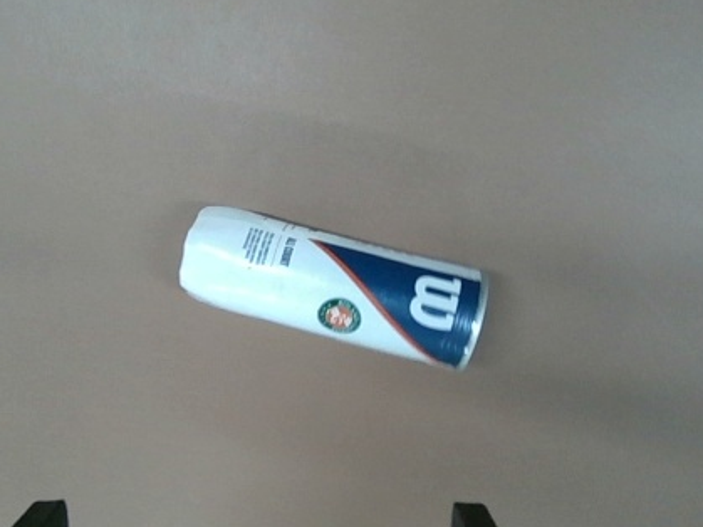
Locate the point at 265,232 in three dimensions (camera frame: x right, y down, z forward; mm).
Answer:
(-60, -21, 451)

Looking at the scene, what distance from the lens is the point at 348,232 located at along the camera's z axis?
0.507 meters

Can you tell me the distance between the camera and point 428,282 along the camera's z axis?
0.444m

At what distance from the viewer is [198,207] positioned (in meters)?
0.507

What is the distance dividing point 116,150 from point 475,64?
10.93 inches

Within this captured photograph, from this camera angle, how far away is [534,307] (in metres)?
0.513

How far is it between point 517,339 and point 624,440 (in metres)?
0.122

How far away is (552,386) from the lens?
1.721 feet

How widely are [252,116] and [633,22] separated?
0.902 ft

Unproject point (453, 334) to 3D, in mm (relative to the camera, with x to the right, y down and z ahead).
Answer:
(68, 48, 441)

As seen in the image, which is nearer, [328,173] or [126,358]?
[328,173]

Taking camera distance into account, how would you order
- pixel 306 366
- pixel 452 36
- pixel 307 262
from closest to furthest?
1. pixel 307 262
2. pixel 452 36
3. pixel 306 366

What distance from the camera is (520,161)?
1.612ft

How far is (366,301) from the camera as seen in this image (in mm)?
442

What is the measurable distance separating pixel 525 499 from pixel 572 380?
0.363ft

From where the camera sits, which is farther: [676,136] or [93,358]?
[93,358]

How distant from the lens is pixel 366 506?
553mm
